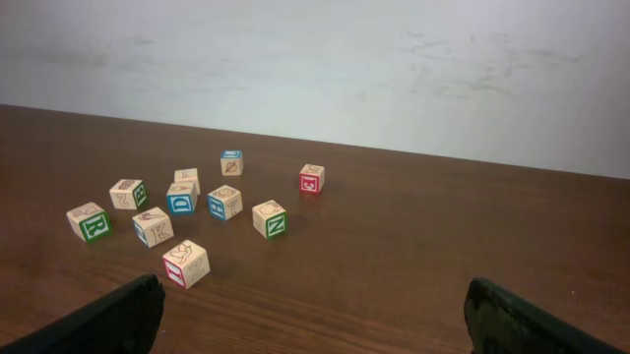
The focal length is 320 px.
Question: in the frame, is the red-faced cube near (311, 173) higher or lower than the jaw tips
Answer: higher

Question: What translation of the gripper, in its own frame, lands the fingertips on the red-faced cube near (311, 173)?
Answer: left by 0.3 cm, down by 11.8 cm, forward by 35.1 cm

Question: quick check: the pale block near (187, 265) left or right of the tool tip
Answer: left

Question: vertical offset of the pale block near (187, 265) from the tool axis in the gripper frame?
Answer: down by 13.0 cm

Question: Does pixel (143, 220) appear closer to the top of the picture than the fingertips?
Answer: yes

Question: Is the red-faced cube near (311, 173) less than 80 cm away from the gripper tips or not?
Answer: yes

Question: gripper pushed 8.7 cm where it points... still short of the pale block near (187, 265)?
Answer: yes

